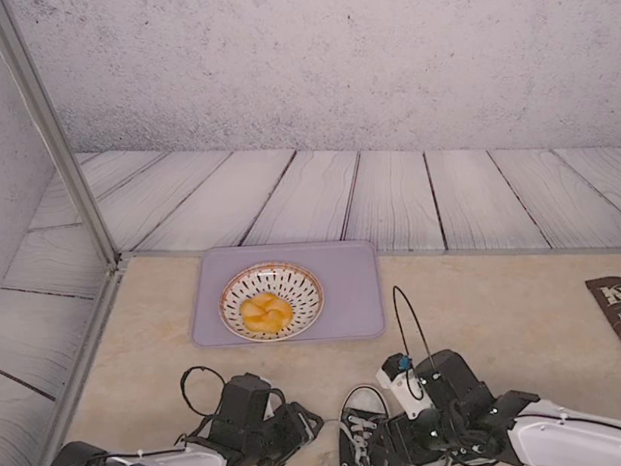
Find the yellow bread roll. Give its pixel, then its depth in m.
(263, 313), 1.082 m
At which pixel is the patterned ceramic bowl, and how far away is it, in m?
(263, 301), 1.106 m
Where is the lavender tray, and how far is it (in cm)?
(302, 289), 115.2 cm
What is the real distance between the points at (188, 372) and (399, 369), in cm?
29.2
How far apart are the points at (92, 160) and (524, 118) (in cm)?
81.6
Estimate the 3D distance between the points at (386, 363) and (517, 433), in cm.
24.3
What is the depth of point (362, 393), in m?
0.967
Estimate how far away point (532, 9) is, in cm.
88.4
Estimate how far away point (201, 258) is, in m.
1.221
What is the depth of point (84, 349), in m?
1.131
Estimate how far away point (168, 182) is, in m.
1.130
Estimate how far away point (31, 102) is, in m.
0.963
